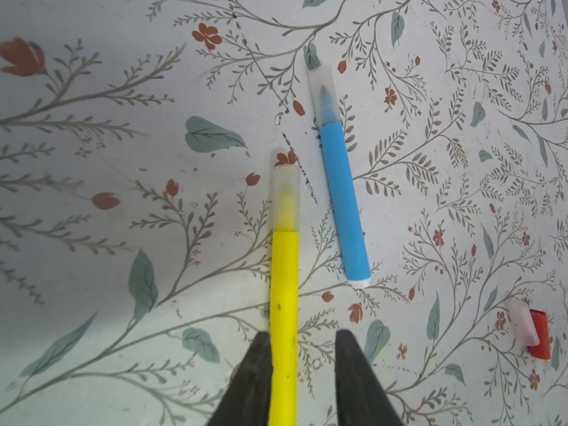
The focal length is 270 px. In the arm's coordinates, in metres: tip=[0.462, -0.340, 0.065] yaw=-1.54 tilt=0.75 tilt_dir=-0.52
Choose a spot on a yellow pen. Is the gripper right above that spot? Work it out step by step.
Yellow pen: at (285, 286)
Where the gripper would land: (252, 306)
Offset right in the image ≈ 0.013 m
Offset up in the image ≈ 0.011 m
Image right, in the arm's axes = (cos(yaw), sin(yaw)) = (cos(-1.54), sin(-1.54)) = (0.031, -1.000)
Image up, in the arm's axes = (-sin(yaw), cos(yaw)) = (1.000, 0.031)
Move = offset right · image right + offset up · image up = 0.013 · (0.031, -1.000) + 0.011 · (1.000, 0.031) = (0.011, -0.013) m
Goal = tip + move = (0.462, -0.340) + (0.011, -0.013) = (0.473, -0.353) m
Distance to move = √(0.011² + (-0.013)²) = 0.017 m
Lined up (within 0.02 m)? 0.017 < 0.02, so yes
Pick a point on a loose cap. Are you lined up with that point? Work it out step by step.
Loose cap: at (521, 325)
Where the gripper would land: (252, 306)
Offset right in the image ≈ 0.249 m
Offset up in the image ≈ -0.040 m
Image right, in the arm's axes = (cos(yaw), sin(yaw)) = (cos(-1.54), sin(-1.54)) = (0.031, -1.000)
Image up, in the arm's axes = (-sin(yaw), cos(yaw)) = (1.000, 0.031)
Move = offset right · image right + offset up · image up = 0.249 · (0.031, -1.000) + (-0.040) · (1.000, 0.031) = (-0.032, -0.250) m
Goal = tip + move = (0.462, -0.340) + (-0.032, -0.250) = (0.430, -0.590) m
Distance to move = √((-0.032)² + (-0.250)²) = 0.252 m
Lined up (within 0.02 m)? 0.252 ≥ 0.02, so no
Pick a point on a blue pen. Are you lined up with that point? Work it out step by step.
Blue pen: at (342, 198)
Where the gripper would land: (252, 306)
Offset right in the image ≈ 0.053 m
Offset up in the image ≈ 0.057 m
Image right, in the arm's axes = (cos(yaw), sin(yaw)) = (cos(-1.54), sin(-1.54)) = (0.031, -1.000)
Image up, in the arm's axes = (-sin(yaw), cos(yaw)) = (1.000, 0.031)
Move = offset right · image right + offset up · image up = 0.053 · (0.031, -1.000) + 0.057 · (1.000, 0.031) = (0.059, -0.051) m
Goal = tip + move = (0.462, -0.340) + (0.059, -0.051) = (0.521, -0.391) m
Distance to move = √(0.059² + (-0.051)²) = 0.078 m
Lined up (within 0.02 m)? 0.078 ≥ 0.02, so no
